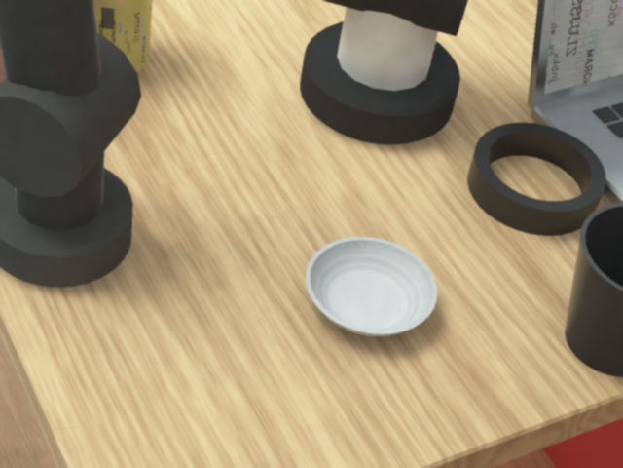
The depth at the point at column 348, row 246 is 84.2 cm.
The point at column 474, row 313 lies at roughly 83.6 cm from the camera.
The point at column 402, row 354 sits 80.1 cm from the camera.
The bowl at column 371, row 286 lies at roughly 83.5 cm from the camera.
The point at column 351, row 351 sits 79.8 cm from the camera.
The range from the camera to the point at column 572, row 245 is 89.7 cm.
From the point at column 402, row 354 to the bowl at column 371, row 286 it is 5.7 cm.
The point at column 552, row 22 lies at roughly 95.7 cm from the camera.
